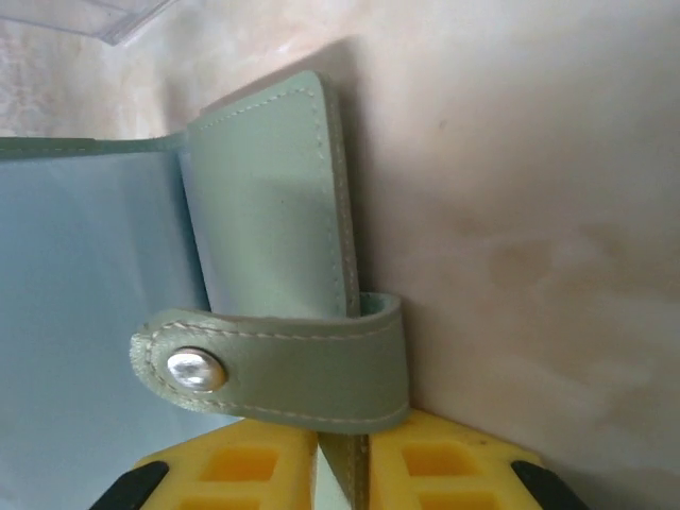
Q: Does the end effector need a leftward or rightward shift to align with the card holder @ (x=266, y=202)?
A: left
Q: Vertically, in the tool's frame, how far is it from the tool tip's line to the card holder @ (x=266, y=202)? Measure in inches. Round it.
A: 2 up
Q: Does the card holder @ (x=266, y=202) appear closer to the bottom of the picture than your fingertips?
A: no
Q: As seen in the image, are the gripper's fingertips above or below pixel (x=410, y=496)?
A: above
